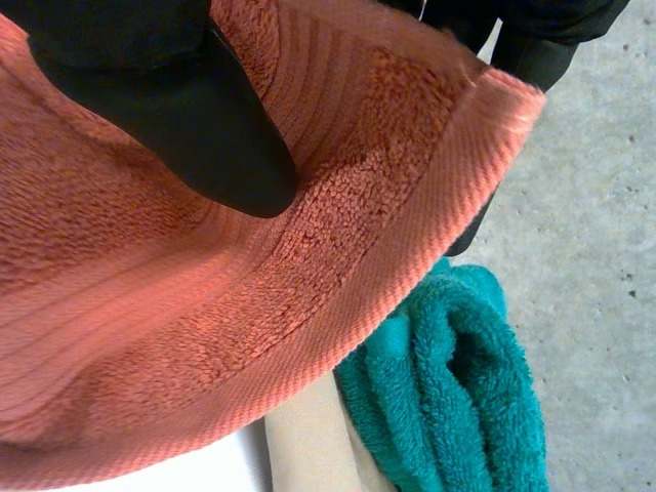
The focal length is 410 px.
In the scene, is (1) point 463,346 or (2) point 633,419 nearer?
(1) point 463,346

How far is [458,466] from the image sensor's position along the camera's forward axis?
0.536ft

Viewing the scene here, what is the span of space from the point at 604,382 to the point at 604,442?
0.096 meters

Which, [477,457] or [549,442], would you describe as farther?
[549,442]

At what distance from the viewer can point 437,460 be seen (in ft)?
0.553

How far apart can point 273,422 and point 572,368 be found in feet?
1.787

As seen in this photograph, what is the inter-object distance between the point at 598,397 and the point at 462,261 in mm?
261

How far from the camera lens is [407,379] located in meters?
0.173

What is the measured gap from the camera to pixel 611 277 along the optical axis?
20.02 inches

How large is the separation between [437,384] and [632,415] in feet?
1.829

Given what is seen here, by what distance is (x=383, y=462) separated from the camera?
0.194 m

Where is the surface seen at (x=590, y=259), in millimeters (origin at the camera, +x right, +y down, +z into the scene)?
(341, 22, 513)

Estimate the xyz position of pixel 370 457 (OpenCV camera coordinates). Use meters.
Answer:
(0.023, 0.108, 0.201)

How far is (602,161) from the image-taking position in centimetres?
47.9

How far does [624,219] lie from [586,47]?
8.17 inches

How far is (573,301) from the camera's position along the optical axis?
53.6 centimetres

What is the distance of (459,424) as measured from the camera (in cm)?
16.5

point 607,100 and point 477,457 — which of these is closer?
point 477,457

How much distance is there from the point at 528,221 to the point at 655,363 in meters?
0.240

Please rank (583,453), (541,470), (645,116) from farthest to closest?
(583,453) > (645,116) > (541,470)

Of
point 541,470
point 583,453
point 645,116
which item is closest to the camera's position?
point 541,470

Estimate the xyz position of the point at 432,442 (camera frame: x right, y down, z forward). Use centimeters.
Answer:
(4.5, 8.4, 16.9)

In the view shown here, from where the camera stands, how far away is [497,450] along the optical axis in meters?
0.163
